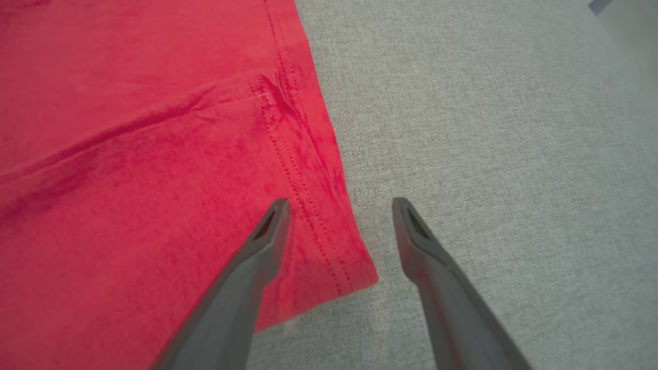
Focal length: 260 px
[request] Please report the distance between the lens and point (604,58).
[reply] 0.201 metres
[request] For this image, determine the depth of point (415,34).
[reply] 0.171 metres
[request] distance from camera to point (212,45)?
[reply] 0.142 metres
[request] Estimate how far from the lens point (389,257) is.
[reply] 0.124 metres
